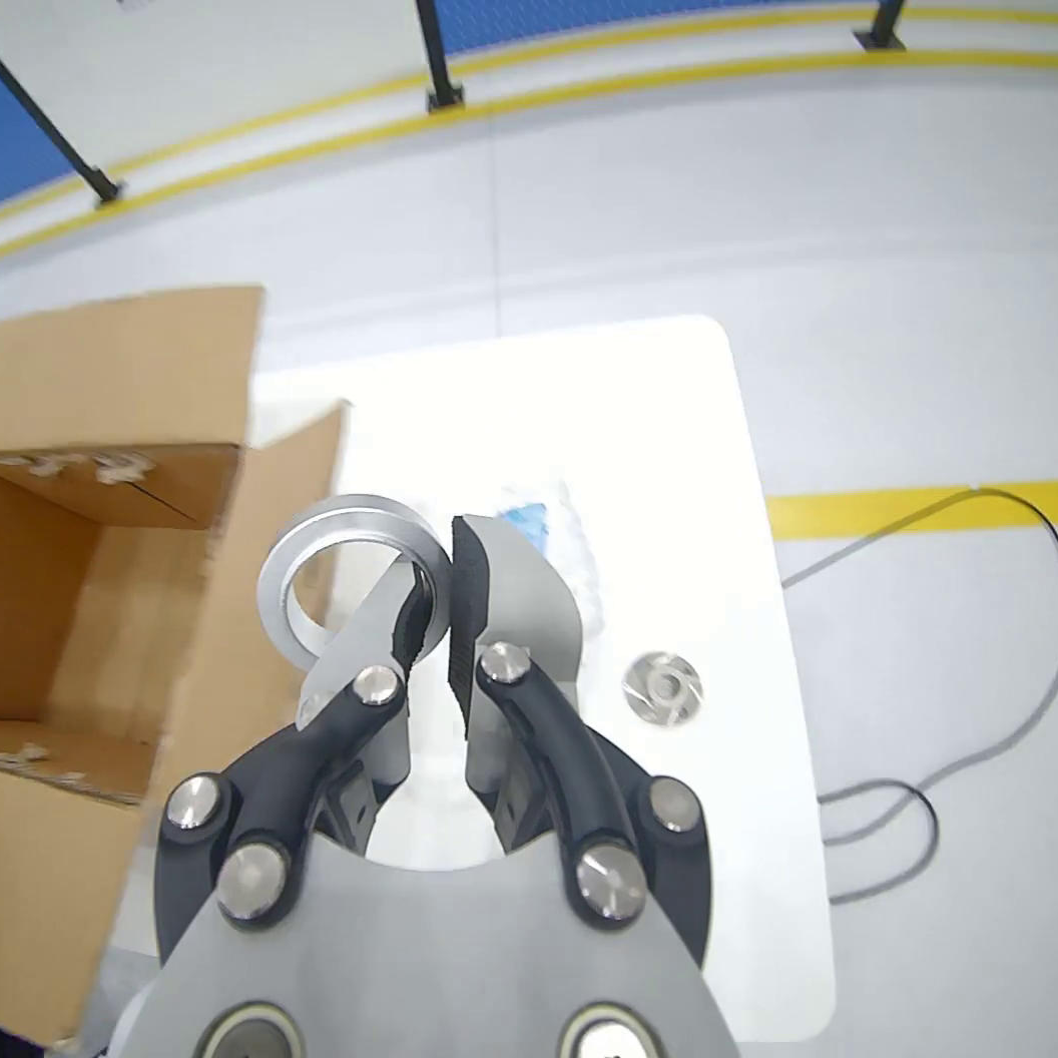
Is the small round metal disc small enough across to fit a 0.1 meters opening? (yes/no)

yes

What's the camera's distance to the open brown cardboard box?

The camera is 0.451 meters from the open brown cardboard box.

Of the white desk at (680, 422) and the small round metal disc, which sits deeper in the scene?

The white desk is farther.

